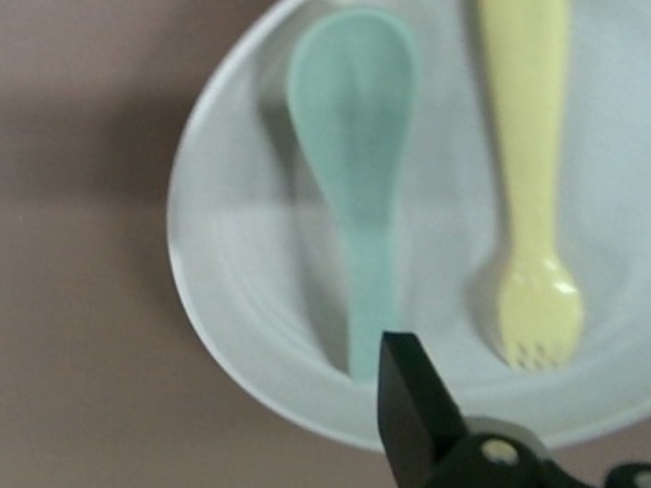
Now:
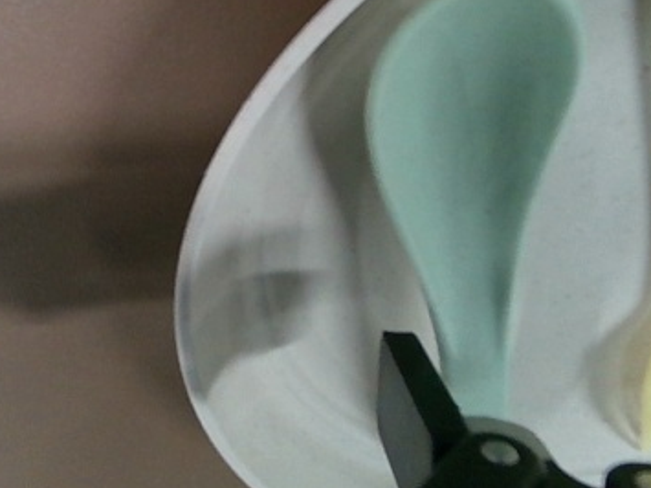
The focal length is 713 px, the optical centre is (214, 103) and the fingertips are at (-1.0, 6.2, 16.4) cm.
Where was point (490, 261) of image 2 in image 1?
[379, 203]
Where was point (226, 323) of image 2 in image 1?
[203, 236]
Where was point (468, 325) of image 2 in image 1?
[369, 253]
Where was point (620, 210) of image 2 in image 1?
[471, 172]
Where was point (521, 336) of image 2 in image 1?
[411, 268]
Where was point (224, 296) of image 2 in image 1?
[201, 217]
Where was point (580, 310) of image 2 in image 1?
[454, 249]
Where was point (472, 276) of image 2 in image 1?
[368, 213]
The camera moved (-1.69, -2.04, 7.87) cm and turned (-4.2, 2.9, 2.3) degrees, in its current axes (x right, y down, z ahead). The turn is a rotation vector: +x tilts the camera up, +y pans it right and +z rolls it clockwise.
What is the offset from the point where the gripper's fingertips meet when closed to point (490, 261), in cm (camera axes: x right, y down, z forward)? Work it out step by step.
In image 1: (379, 203)
Lens distortion: small
Without the rotation = (379, 203) rotated by (4.2, -2.9, -2.3) degrees = (343, 144)
Shift in x = 343 - 490 = -147 px
Pixels from centre = 343 - 214 = 129 px
Depth = (focal length · move right - pixels from centre · move ahead) / shift = (713 · (-1.69) - 129 · 7.87) / (-147) = (-1204.97 - 1015.23) / (-147) = -2220.2 / (-147) = 15.1 cm
Right of the camera = (x - centre x) · depth / focal length = (490 - 214) · 15.1 / 713 = 5.8 cm
Down from the camera = (y - centre y) · depth / focal length = (261 - 103) · 15.1 / 713 = 3.3 cm
From the fingertips = (right, down, depth) - fingertips = (5.8, 3.3, 15.1) - (-1.0, 6.2, 16.4) = (6.8, -2.9, -1.3) cm
Between the fingers? no
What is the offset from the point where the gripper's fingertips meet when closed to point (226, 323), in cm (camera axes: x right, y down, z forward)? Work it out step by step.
In image 1: (203, 236)
Lens distortion: small
Without the rotation = (203, 236) rotated by (4.2, -2.9, -2.3) degrees = (171, 184)
Shift in y = 184 - 323 = -139 px
Pixels from centre = 184 - 103 = 81 px
Depth = (focal length · move down - pixels from centre · move ahead) / shift = (713 · (-2.04) - 81 · 7.87) / (-139) = (-1454.52 - 637.47) / (-139) = -2091.99 / (-139) = 15.1 cm
Right of the camera = (x - centre x) · depth / focal length = (226 - 214) · 15.1 / 713 = 0.3 cm
Down from the camera = (y - centre y) · depth / focal length = (323 - 103) · 15.1 / 713 = 4.7 cm
From the fingertips = (right, down, depth) - fingertips = (0.3, 4.7, 15.1) - (-1.0, 6.2, 16.4) = (1.3, -1.5, -1.3) cm
Between the fingers? maybe
